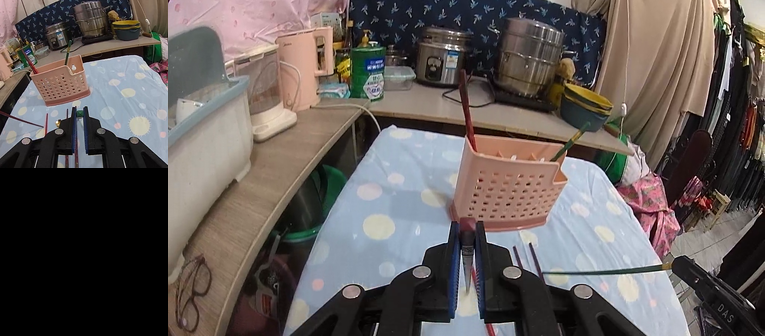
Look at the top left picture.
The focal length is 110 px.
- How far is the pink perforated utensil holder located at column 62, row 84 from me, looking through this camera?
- 14.3 in
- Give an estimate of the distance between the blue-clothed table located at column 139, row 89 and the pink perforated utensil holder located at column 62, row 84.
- 11.1 in
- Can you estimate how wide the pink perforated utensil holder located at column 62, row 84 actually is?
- 7.1 in
